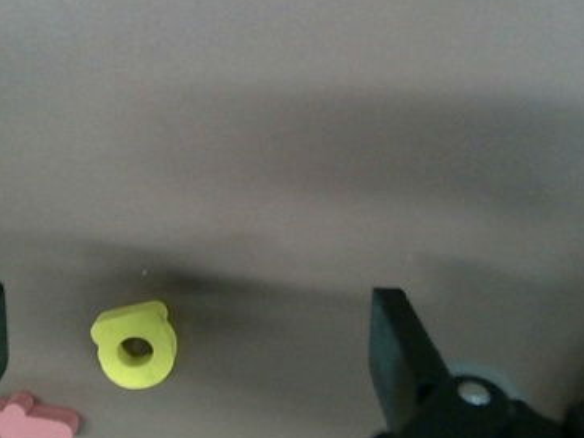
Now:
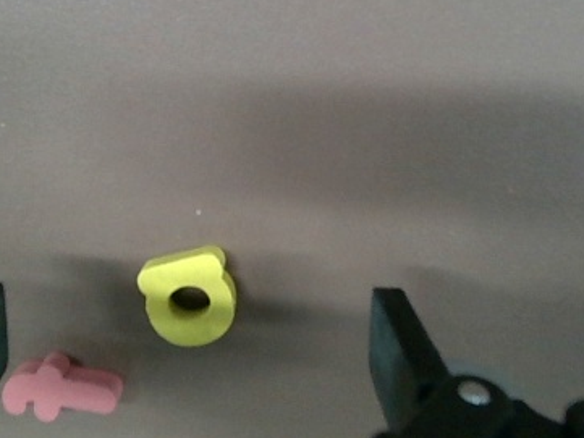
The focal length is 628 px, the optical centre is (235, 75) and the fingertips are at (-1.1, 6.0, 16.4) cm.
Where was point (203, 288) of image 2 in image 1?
[147, 339]
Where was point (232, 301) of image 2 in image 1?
[172, 349]
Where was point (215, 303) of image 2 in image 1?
[158, 351]
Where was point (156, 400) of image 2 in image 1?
[107, 433]
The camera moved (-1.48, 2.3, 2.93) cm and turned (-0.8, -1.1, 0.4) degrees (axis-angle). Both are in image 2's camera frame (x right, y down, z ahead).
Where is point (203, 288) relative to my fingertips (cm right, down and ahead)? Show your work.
In image 1: (147, 339)
Lens distortion: small
Corrected for the turn = (147, 339) rotated by (0.8, 1.1, -0.4) degrees = (162, 329)
Shift in x = 162 − 203 = -41 px
Pixels from centre = 162 − 235 = -73 px
Depth = (focal length × move right − pixels from centre × move ahead) ÷ shift = (628 × (-1.48) − (-73) × 2.93) ÷ (-41) = (-929.44 − (-213.89)) ÷ (-41) = -715.55 ÷ (-41) = 17.5 cm
Right of the camera = (x − centre x) × depth ÷ focal length = (203 − 235) × 17.5 ÷ 628 = -0.9 cm
Down from the camera = (y − centre y) × depth ÷ focal length = (288 − 75) × 17.5 ÷ 628 = 5.9 cm
Offset = (right, down, depth) − fingertips = (-0.9, 5.9, 17.5) − (-1.1, 6.0, 16.4) = (0.2, -0.1, 1.1) cm
Would the fingertips close on that exact spot? maybe
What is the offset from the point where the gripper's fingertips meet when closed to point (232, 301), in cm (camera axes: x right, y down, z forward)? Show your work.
In image 1: (172, 349)
Lens distortion: small
Corrected for the turn = (172, 349) rotated by (0.8, 1.1, -0.4) degrees = (186, 339)
Shift in x = 186 − 232 = -46 px
Pixels from centre = 186 − 235 = -49 px
Depth = (focal length × move right − pixels from centre × move ahead) ÷ shift = (628 × (-1.48) − (-49) × 2.93) ÷ (-46) = (-929.44 − (-143.57)) ÷ (-46) = -785.87 ÷ (-46) = 17.1 cm
Right of the camera = (x − centre x) × depth ÷ focal length = (232 − 235) × 17.1 ÷ 628 = -0.1 cm
Down from the camera = (y − centre y) × depth ÷ focal length = (301 − 75) × 17.1 ÷ 628 = 6.2 cm
Offset = (right, down, depth) − fingertips = (-0.1, 6.2, 17.1) − (-1.1, 6.0, 16.4) = (1.0, 0.2, 0.7) cm
Would the fingertips close on that exact spot? maybe
